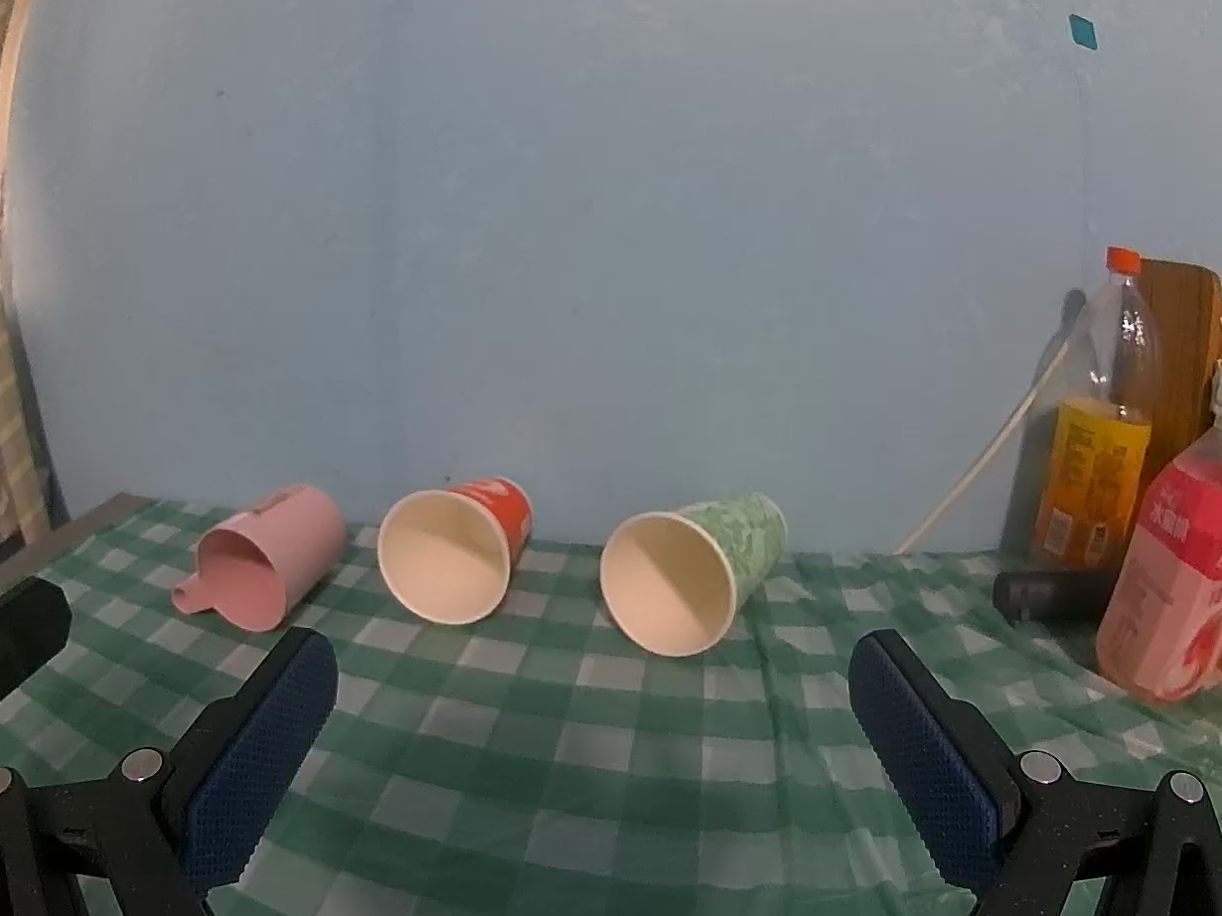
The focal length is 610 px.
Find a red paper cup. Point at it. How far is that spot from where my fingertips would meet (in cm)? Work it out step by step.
Where the fingertips would meet: pixel (601, 632), depth: about 12.9 cm
Red paper cup: pixel (450, 546), depth: about 40.5 cm
Forward = object depth - fingertip depth = 40.5 - 12.9 = 27.6 cm
Right of the fingertips: about -10.0 cm
Down from the fingertips: about 2.0 cm
Distance = sqrt(forward^2 + right^2 + down^2) = sqrt(27.6^2 + (-10.0)^2 + 2.0^2) = 29.4 cm
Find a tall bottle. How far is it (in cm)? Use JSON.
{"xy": [1102, 425], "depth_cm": 32.7}
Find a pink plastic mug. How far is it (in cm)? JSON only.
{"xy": [229, 578], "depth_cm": 35.4}
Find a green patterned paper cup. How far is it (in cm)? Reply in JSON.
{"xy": [677, 573], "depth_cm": 37.3}
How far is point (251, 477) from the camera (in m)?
0.50
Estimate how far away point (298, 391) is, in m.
0.46
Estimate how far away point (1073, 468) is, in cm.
35.2
